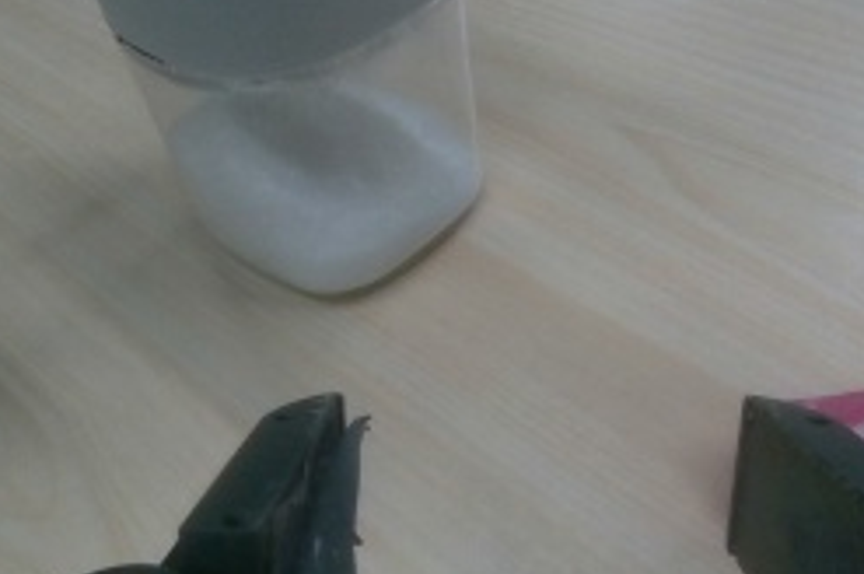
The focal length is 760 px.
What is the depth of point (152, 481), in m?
0.183
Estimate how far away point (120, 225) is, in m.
0.241
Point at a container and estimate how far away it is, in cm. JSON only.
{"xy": [299, 71], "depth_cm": 15.6}
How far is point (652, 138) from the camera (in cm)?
24.5
